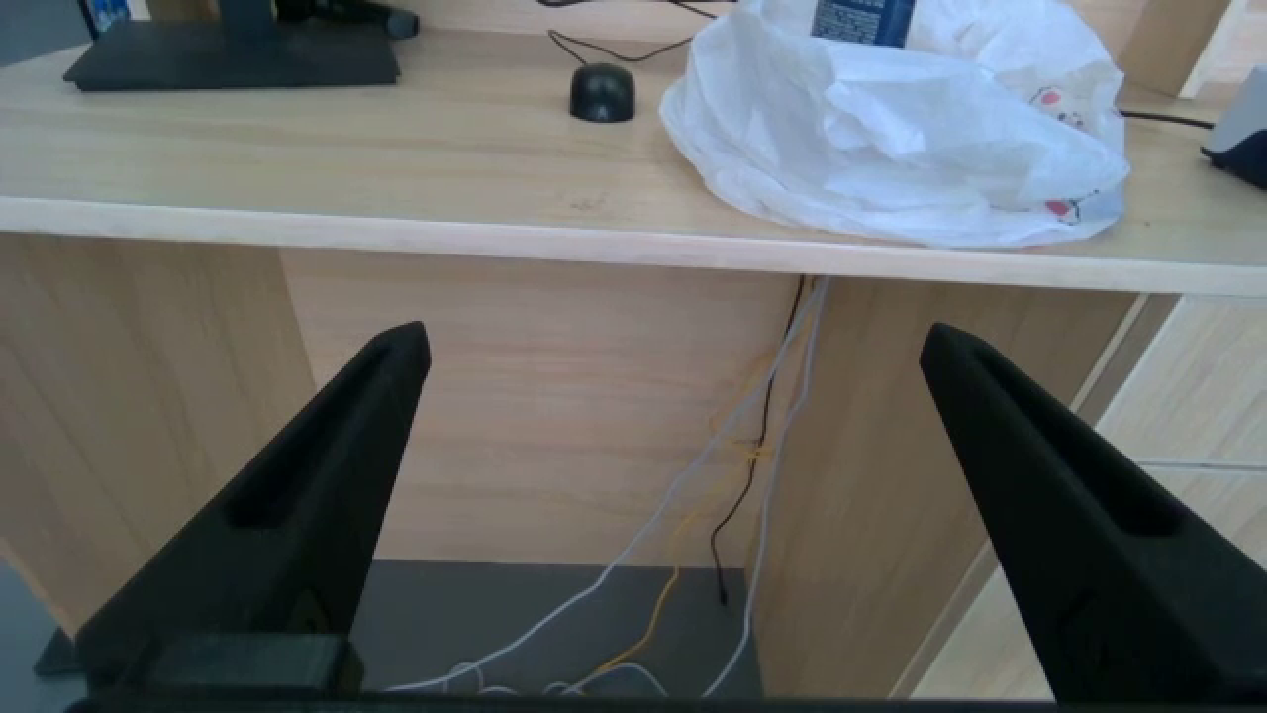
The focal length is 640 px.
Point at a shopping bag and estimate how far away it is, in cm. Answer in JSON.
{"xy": [901, 129], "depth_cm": 26.4}
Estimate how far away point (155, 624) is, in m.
0.065
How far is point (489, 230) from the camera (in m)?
0.338
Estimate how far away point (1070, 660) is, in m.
0.085
